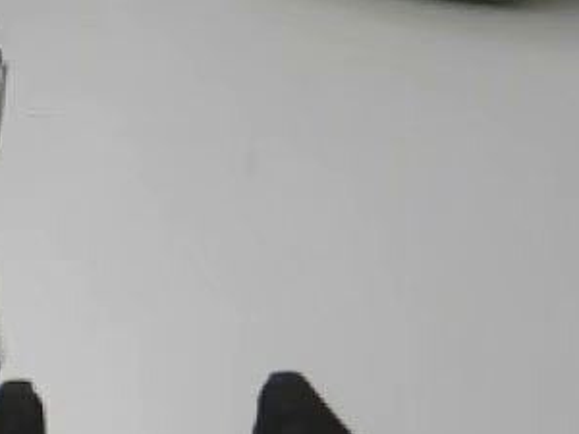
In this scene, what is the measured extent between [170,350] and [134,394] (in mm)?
24

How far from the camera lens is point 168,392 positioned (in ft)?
1.161

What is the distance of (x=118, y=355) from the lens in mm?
362

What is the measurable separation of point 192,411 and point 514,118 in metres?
0.213

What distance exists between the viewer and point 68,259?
38.7 cm

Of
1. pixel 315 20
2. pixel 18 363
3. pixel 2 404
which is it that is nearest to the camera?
pixel 2 404

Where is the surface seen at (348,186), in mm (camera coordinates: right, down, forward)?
(25, -13, 425)

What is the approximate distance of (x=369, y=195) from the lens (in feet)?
1.388

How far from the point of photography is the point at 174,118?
44.2 centimetres

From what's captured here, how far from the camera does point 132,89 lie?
0.451 metres

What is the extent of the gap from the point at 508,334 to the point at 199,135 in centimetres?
16.0

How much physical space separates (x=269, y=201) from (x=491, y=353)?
4.37 inches

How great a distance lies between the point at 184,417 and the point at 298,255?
89mm

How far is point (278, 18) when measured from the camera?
0.492 m

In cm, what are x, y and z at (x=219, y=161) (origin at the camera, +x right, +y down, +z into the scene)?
(-3.2, -2.5, 42.8)

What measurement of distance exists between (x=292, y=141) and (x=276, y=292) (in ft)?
0.276

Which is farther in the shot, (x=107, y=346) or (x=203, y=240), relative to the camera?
(x=203, y=240)

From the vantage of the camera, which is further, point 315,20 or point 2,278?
point 315,20

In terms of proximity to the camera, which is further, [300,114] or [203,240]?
[300,114]

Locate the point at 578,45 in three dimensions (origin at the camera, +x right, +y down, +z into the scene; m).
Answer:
(0.139, -0.084, 0.495)

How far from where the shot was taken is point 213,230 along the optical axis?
40.3 centimetres

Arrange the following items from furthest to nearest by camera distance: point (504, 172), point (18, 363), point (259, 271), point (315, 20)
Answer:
1. point (315, 20)
2. point (504, 172)
3. point (259, 271)
4. point (18, 363)

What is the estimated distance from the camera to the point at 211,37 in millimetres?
479
